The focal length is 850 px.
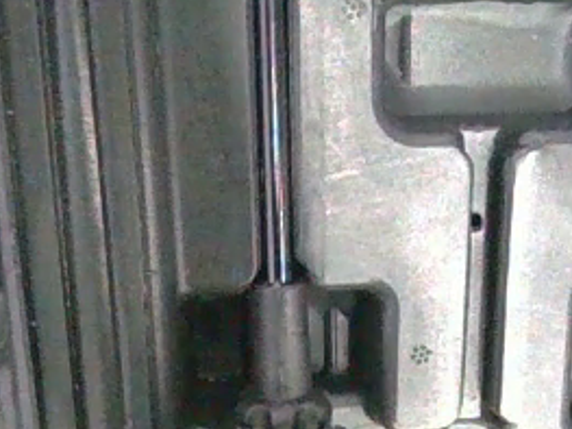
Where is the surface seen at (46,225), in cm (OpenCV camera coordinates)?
(-3.5, 0.2, 12.7)

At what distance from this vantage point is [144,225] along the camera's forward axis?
13.0cm

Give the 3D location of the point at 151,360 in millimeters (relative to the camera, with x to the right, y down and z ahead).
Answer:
(-21, 23, 131)

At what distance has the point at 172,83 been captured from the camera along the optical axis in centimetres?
13.1

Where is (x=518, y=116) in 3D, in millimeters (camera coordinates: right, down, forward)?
(38, -16, 142)

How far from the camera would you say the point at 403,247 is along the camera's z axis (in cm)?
13.6

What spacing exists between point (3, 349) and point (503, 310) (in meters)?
0.083

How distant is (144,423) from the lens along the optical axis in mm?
132

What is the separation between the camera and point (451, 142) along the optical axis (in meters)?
0.135

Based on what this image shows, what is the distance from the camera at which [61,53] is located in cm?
12.6

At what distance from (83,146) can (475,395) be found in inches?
3.03

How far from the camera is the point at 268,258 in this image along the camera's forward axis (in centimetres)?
13.3

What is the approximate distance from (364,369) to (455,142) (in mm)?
40

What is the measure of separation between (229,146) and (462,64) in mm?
40

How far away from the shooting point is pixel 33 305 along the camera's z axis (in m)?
0.127

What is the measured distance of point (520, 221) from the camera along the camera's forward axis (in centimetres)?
14.0

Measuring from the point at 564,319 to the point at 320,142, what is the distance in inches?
2.07
